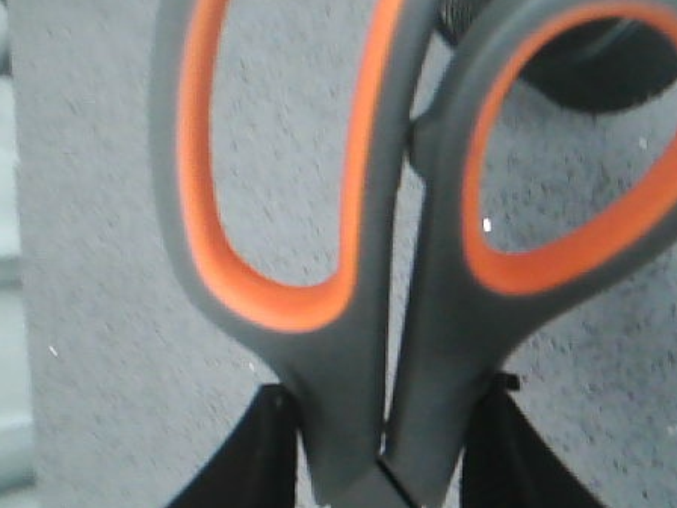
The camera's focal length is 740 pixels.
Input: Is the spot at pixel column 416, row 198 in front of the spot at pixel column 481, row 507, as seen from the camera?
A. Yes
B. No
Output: B
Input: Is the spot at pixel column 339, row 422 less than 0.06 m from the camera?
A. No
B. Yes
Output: A
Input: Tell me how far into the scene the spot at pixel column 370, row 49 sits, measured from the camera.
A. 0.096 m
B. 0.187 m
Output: A
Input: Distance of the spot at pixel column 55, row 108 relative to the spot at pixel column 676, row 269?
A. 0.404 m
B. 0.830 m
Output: A
